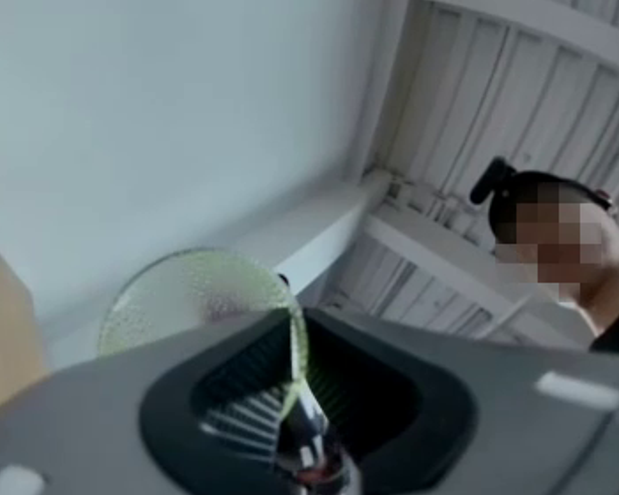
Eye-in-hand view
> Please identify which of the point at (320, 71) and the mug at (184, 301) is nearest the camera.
the mug at (184, 301)
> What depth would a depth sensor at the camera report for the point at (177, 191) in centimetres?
approx. 84.4 cm
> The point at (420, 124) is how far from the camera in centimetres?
approx. 162.6 cm
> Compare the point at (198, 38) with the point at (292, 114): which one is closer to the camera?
the point at (198, 38)
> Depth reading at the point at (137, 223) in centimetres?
approx. 79.1 cm
